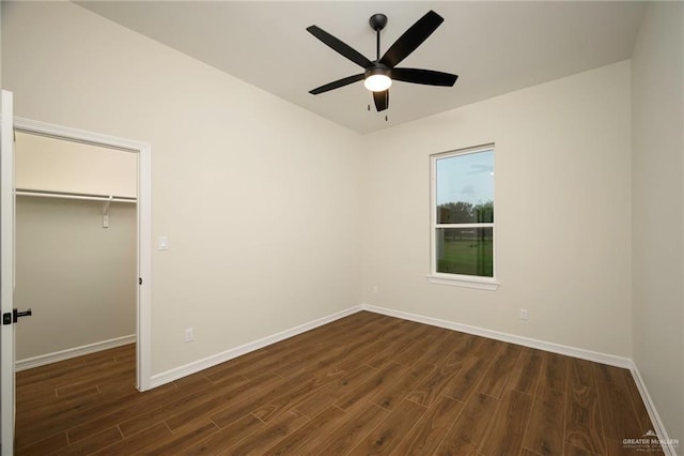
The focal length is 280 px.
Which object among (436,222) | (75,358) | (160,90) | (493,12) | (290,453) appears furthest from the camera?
(436,222)

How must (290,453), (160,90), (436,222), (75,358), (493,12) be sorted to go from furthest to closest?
1. (436,222)
2. (75,358)
3. (160,90)
4. (493,12)
5. (290,453)

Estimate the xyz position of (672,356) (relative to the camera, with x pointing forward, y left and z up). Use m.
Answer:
(1.67, -1.97, -0.77)

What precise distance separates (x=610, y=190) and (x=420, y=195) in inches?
81.8

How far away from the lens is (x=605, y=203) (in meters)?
2.86

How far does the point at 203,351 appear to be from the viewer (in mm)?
2824

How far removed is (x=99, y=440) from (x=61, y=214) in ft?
7.97

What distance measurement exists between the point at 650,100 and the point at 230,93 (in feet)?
12.2

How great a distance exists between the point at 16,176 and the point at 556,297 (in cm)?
582

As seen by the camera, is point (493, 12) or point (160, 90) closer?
point (493, 12)

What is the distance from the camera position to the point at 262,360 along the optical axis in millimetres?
2992

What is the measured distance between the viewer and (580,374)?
8.67ft

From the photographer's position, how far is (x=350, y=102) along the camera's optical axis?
12.1 feet

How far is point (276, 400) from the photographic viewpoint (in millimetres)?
2266

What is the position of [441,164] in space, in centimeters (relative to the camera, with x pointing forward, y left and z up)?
(414, -148, 94)

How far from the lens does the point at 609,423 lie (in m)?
1.97

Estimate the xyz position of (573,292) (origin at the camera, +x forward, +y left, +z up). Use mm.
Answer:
(3025, -2496, -697)

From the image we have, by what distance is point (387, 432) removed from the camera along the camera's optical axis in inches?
74.8

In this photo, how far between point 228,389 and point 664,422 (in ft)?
10.2

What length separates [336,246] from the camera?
4.43 m

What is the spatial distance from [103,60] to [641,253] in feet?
15.4

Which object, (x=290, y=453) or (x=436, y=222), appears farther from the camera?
(x=436, y=222)

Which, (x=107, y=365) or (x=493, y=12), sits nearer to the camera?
(x=493, y=12)
